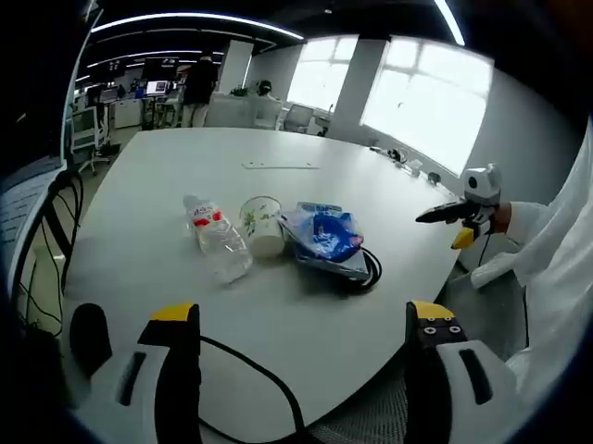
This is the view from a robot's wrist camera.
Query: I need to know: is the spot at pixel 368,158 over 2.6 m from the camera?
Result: no
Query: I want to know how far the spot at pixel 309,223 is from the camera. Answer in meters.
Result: 0.27
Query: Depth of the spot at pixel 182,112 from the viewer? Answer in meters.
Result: 1.99
